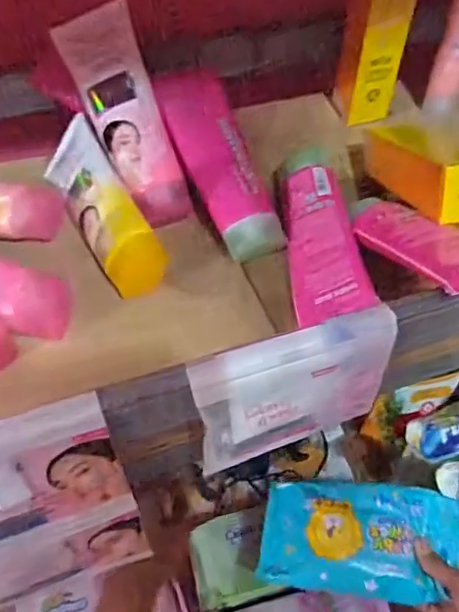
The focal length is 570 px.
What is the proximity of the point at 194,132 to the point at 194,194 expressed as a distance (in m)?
0.04

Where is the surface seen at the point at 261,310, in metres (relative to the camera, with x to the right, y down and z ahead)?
(0.023, 0.004, 0.405)

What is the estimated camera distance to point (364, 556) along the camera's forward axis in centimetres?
48.9

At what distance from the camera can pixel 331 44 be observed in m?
0.52

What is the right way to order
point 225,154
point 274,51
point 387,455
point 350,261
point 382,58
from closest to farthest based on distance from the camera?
point 350,261, point 225,154, point 382,58, point 274,51, point 387,455

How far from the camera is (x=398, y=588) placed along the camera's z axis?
0.48 m

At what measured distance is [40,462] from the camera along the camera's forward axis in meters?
0.27

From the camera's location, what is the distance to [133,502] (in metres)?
0.32

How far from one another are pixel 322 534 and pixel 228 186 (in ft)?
1.04

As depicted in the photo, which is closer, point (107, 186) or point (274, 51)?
point (107, 186)

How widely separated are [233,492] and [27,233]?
0.43 m

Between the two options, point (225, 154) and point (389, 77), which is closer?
point (225, 154)

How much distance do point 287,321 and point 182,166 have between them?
14.5 cm

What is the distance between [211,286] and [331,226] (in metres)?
0.10

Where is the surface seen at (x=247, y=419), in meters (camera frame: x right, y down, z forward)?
(0.010, 0.061, 0.301)

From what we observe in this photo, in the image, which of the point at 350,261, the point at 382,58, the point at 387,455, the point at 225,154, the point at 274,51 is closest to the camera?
the point at 350,261

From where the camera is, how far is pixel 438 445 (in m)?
0.63

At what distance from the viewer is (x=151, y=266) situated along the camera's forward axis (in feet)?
1.33

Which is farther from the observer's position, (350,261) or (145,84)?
(145,84)

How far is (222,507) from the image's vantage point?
71.6cm

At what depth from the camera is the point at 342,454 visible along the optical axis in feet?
2.49

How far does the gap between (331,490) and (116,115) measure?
370mm

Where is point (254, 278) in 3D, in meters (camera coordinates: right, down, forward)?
(0.019, -0.018, 0.423)
